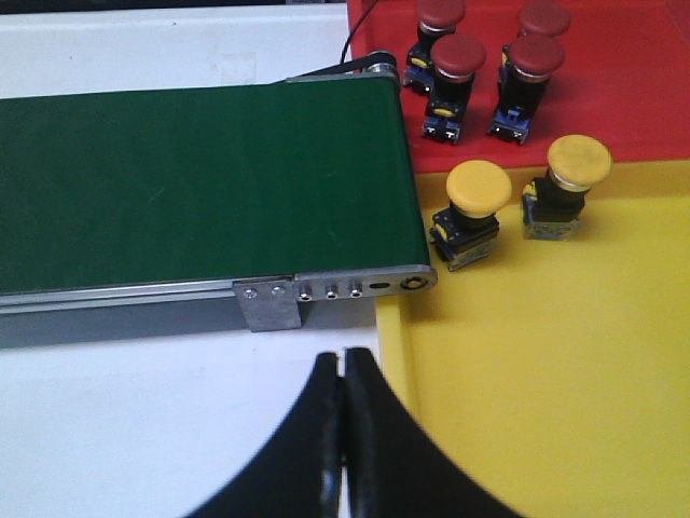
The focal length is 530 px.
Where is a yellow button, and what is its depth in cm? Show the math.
Position in the image: (478, 186)
Opposite edges: (457, 166), (499, 208)
Size in pixels = √((499 − 457)² + (208 − 166)²) = 59 px
Physical size ≈ 3.6 cm
Distance from the camera = focal length × physical size / size in pixels = 530 × 3.6 / 59 = 32.3 cm
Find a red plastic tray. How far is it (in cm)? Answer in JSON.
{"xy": [619, 91], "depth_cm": 45.6}
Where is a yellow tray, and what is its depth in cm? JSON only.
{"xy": [540, 364], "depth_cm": 33.3}
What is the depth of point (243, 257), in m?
0.296
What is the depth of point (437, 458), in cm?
7.4
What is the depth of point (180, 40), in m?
0.495
